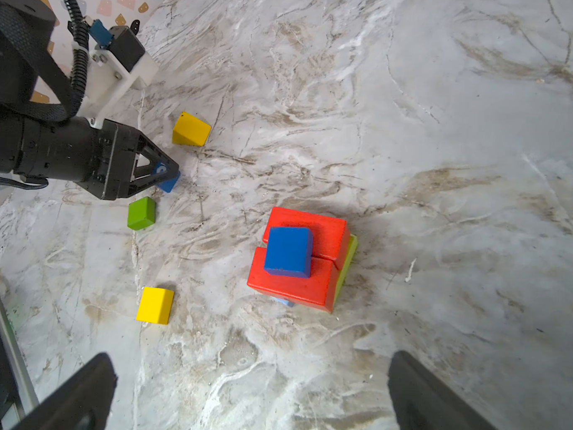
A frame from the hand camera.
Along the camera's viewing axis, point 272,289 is 0.203 m out.
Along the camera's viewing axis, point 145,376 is 0.255 m out.
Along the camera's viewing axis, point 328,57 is 0.339 m out.
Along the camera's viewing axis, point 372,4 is 0.351 m out.
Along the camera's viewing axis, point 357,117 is 0.294 m out.
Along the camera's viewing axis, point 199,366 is 0.244 m out.
